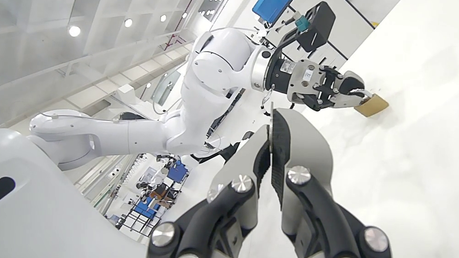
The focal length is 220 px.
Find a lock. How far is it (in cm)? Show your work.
Pixel: (374, 104)
Endpoints: (361, 114), (382, 99)
Apparent size = sqrt((382 - 361)^2 + (114 - 99)^2) = 26 px
True size: about 4.0 cm
Distance from the camera = focal length * true size / apparent size = 220 * 4.0 / 26 = 33.8 cm
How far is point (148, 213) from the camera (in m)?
4.897
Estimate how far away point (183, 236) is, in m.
0.071
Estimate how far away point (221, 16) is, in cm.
613.0
